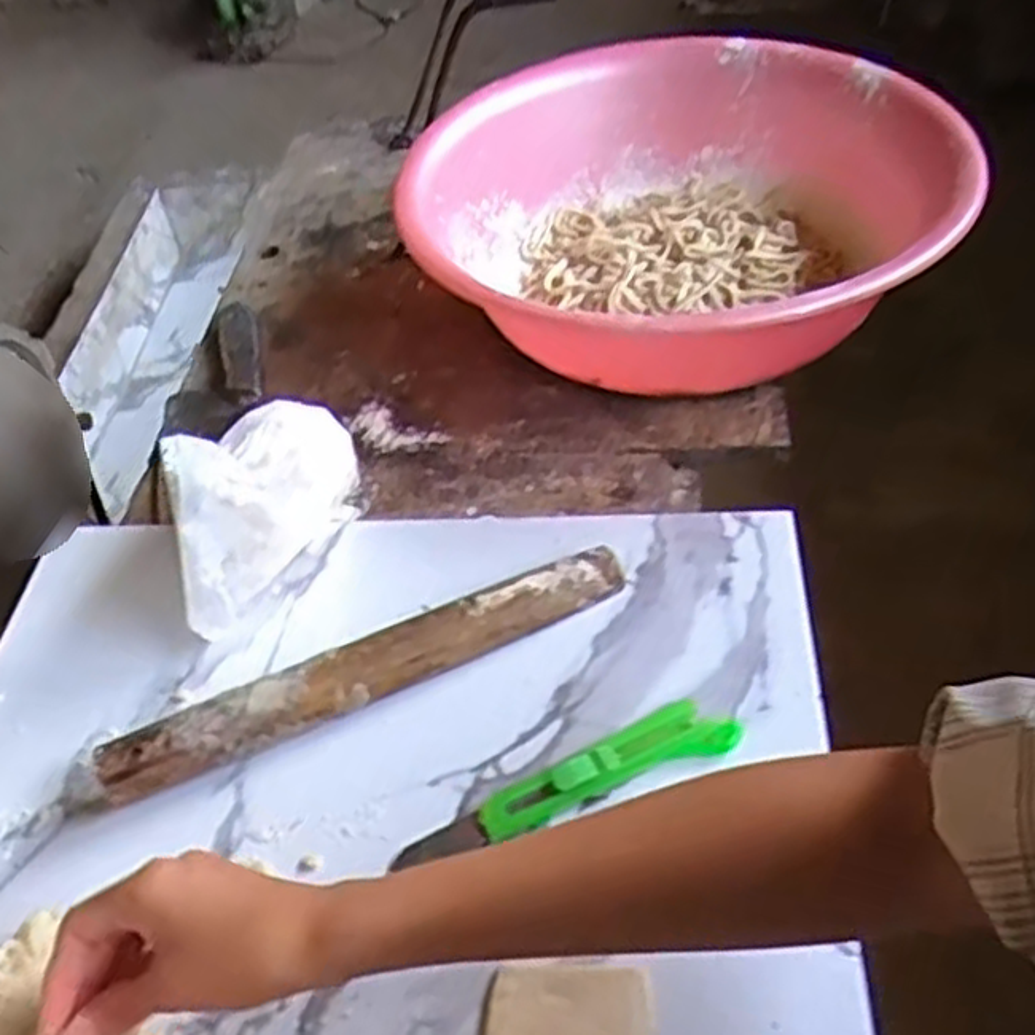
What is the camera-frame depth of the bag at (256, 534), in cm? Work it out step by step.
Edges: (326, 408), (205, 640)
Physical size across the view ≈ 16.0 cm
Size in the image = sqrt((326 - 205)^2 + (640 - 408)^2) = 262 px
Focal length ≈ 1030 px
Distance = focal length * physical size / size in the image = 1030 * 16.0 / 262 = 62.9 cm
